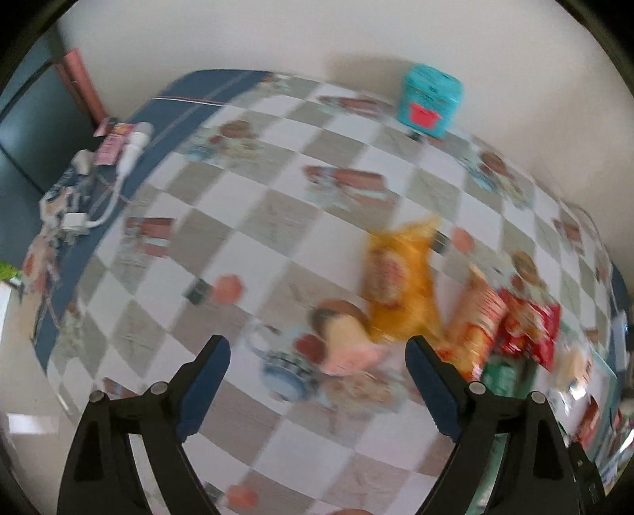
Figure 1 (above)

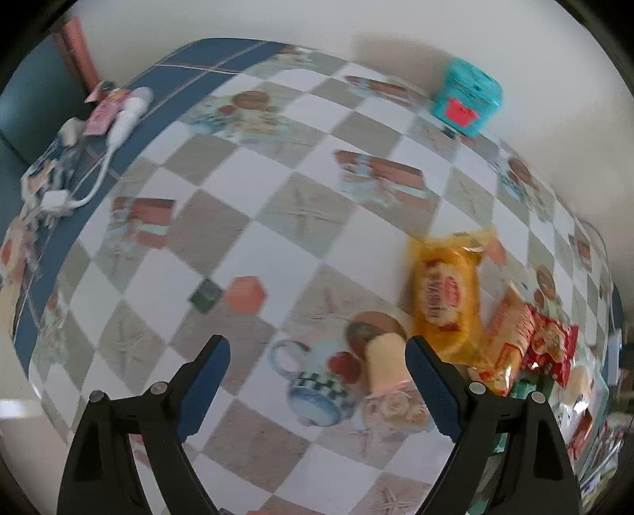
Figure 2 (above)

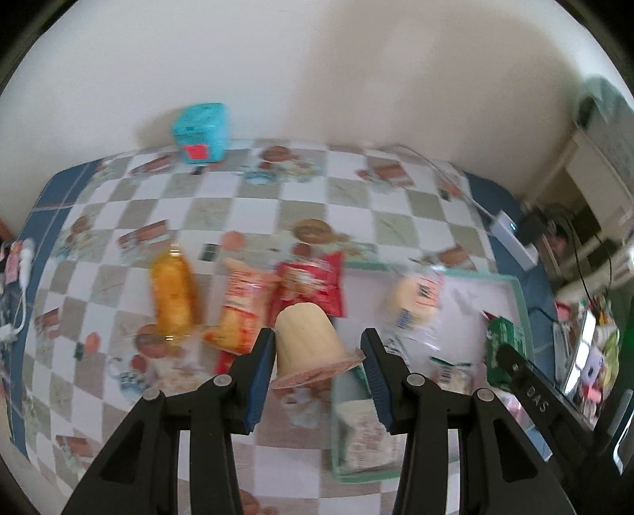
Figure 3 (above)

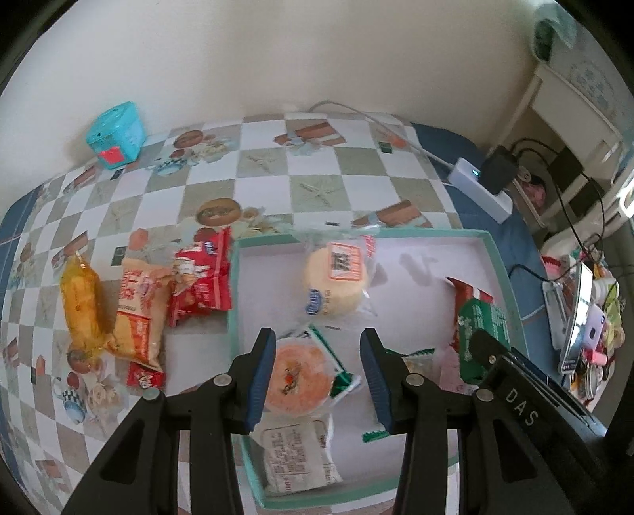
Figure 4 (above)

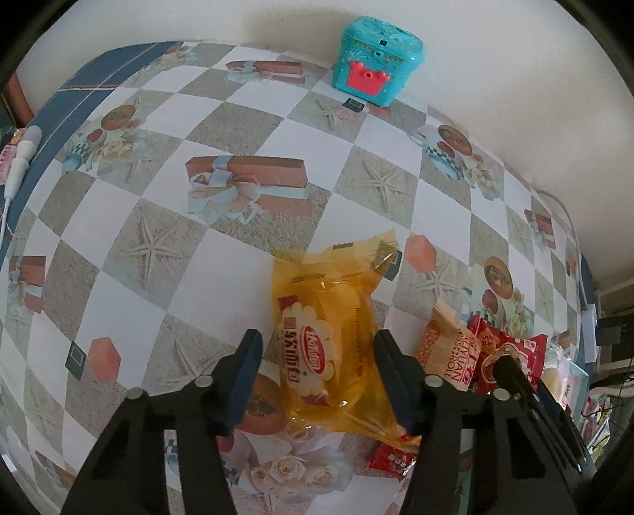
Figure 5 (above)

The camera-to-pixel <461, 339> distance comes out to 4.8 inches.
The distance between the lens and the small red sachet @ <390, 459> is 4.7 inches.
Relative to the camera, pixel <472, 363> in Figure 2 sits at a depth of 5.7 inches.
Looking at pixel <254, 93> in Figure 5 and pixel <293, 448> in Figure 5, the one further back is pixel <254, 93> in Figure 5.
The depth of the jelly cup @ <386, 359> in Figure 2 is 5.6 inches.
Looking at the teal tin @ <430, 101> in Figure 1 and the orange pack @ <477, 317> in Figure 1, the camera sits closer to the orange pack.
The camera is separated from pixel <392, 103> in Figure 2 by 9.9 inches.
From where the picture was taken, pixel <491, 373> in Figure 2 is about 5.3 inches away.
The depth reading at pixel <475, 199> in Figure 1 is 9.7 inches.
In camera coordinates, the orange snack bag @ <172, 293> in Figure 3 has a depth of 8.2 inches.
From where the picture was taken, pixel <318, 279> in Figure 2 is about 7.1 inches away.
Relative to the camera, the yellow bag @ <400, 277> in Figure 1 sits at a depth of 6.4 inches.
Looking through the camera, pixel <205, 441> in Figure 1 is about 6.3 inches away.
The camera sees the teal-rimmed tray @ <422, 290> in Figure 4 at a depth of 9.1 inches.
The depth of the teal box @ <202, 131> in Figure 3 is 11.3 inches.
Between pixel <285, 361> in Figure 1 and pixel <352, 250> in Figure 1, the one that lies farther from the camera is pixel <352, 250> in Figure 1.
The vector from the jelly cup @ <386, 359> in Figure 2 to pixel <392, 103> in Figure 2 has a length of 11.8 inches.
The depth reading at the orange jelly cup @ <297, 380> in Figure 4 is 5.1 inches.
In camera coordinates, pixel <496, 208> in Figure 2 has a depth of 8.5 inches.
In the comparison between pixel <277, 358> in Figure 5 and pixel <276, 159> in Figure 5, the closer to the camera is pixel <277, 358> in Figure 5.
